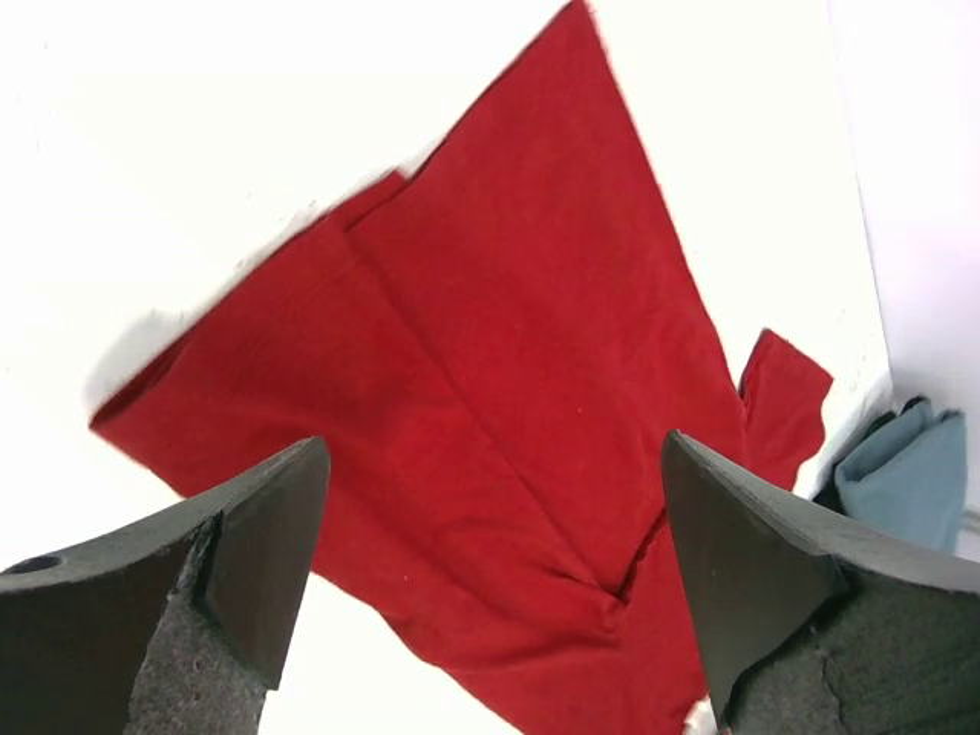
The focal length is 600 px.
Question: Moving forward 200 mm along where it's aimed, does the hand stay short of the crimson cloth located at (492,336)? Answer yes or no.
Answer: No.

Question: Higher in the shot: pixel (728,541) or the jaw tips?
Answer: The jaw tips.

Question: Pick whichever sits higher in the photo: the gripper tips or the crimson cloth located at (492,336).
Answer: The crimson cloth located at (492,336).

